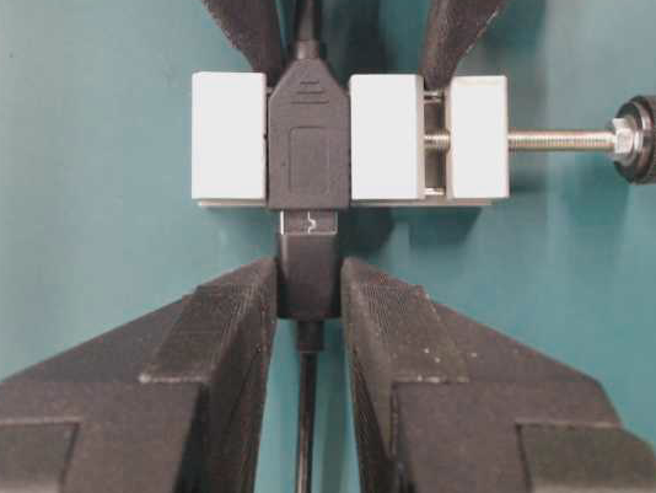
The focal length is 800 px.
Need depth of the black knob at (651, 139) from the camera. around 0.155 m
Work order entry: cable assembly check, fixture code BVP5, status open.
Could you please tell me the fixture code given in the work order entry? Fixture code BVP5
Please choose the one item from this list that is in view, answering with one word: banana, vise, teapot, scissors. Vise
Of the surface at (84, 387) and the female connector at (308, 141), which has the smaller depth? the surface at (84, 387)
Quick one: depth of the surface at (340, 473)? around 0.169 m
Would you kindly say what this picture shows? It shows a gripper's dark fingers around a black cable connector that is joined to another connector held in a small white vise on a teal surface.
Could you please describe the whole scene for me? Two black cable connectors are joined end to end, with the upper one held between the white jaws of a small vise on a teal surface. Dark gripper fingers reach in from the bottom on either side of the lower connector, and two more dark, pointed shapes come in from the top. A threaded metal rod with a dark knob extends to the right of the vise.
